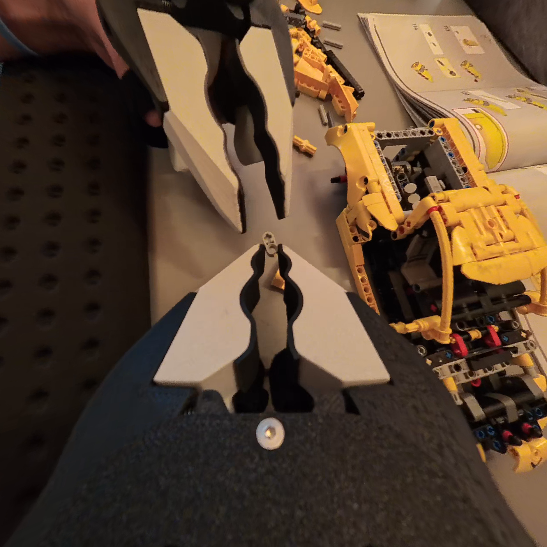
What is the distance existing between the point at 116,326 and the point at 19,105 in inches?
7.26

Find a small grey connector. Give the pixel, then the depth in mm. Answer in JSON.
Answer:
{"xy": [269, 242], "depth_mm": 148}

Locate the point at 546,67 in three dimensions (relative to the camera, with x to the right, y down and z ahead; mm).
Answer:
(348, -264, 295)

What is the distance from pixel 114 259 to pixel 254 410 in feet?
0.44

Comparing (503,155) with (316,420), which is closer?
(316,420)

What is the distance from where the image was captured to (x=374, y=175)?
0.546 ft

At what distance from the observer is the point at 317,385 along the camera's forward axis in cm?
6.8

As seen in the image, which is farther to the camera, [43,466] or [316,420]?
[43,466]

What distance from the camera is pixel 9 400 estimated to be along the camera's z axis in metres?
0.12

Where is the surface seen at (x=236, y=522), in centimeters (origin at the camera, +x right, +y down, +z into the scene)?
(-0.6, 4.1, 3.9)

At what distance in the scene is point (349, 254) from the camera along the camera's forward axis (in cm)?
19.3

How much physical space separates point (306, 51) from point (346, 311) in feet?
0.96

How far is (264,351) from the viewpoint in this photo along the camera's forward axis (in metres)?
0.17

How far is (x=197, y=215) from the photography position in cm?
19.1

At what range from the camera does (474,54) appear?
0.31 m

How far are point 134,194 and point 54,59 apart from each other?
142 mm

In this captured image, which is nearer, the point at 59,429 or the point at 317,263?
the point at 59,429

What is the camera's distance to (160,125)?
14.1cm
